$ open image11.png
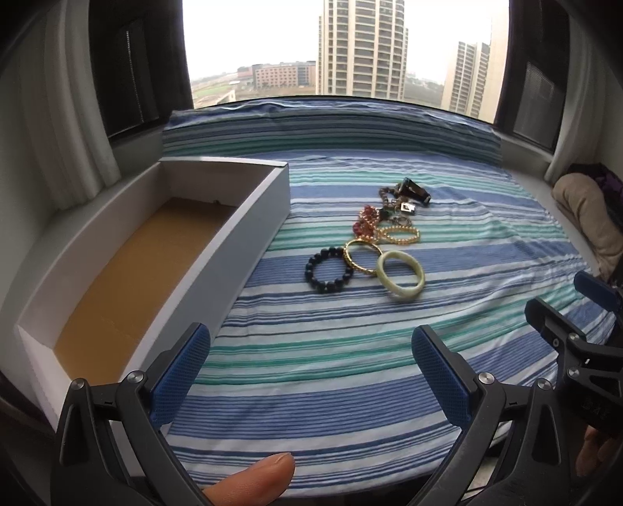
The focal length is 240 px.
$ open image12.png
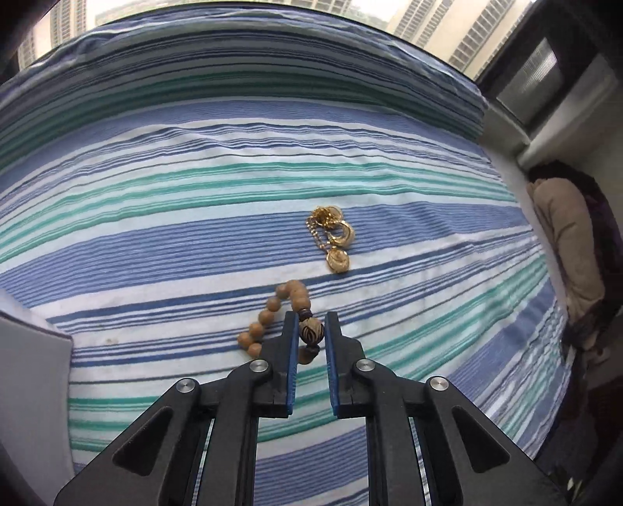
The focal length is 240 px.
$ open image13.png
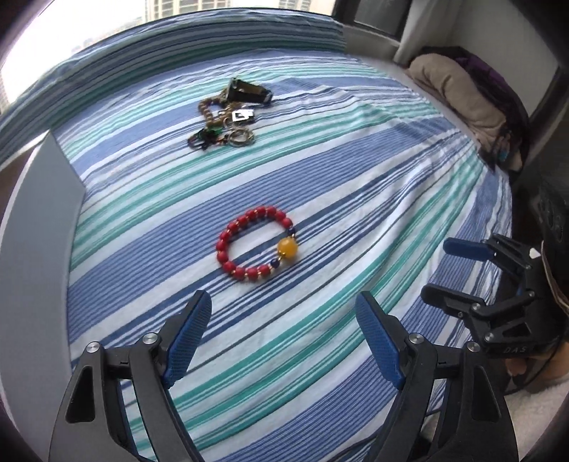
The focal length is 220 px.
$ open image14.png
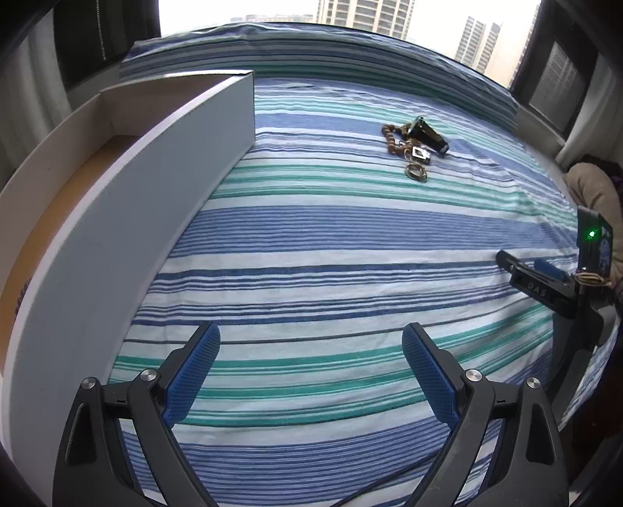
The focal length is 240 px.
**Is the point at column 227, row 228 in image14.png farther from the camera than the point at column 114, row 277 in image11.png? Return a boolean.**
False

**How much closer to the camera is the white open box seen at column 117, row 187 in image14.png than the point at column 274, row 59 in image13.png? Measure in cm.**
30.9

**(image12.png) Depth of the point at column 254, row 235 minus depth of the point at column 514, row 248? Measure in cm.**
-12.0

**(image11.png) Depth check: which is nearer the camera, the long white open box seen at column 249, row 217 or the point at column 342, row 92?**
long white open box seen at column 249, row 217

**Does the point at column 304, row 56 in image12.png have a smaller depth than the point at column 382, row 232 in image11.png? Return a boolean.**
True

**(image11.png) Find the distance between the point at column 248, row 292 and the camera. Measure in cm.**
32.3

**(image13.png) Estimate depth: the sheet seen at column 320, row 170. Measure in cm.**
24.4

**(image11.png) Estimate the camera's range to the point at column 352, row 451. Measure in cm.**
18.6

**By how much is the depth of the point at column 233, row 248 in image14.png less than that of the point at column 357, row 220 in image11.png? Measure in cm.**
22.9

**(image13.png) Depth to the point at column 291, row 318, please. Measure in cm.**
16.5

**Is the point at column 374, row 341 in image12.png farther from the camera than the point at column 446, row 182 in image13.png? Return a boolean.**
False

